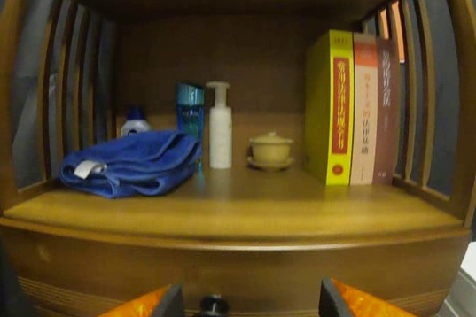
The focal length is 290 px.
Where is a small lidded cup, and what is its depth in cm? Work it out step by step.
Position in the image: (270, 149)
Opposite edges: (246, 151), (292, 151)
Size in pixels = 292 − 246 = 46 px
Real size ≈ 8.9 cm
Distance from the camera = focal length × real size ÷ size in pixels = 290 × 8.9 ÷ 46 = 56.1 cm
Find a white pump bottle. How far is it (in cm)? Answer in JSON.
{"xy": [219, 127], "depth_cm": 58.3}
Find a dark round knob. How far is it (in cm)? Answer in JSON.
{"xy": [211, 316], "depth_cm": 25.4}
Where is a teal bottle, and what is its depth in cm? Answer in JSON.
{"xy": [189, 108], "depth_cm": 55.1}
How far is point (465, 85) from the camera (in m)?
0.261
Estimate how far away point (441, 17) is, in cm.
80.2
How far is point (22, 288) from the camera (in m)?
0.281
